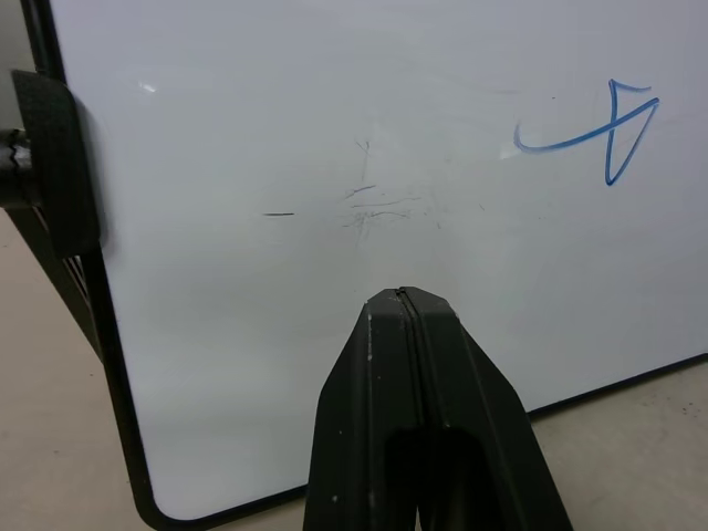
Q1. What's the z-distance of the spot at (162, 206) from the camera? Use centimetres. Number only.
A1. 11.9

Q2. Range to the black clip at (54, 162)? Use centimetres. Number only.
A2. 10.6

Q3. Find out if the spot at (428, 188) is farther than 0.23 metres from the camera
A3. No.

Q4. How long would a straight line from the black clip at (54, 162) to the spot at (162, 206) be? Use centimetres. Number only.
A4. 2.6

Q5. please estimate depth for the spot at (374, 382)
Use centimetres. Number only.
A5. 6.3

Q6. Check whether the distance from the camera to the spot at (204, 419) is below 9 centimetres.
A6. No.

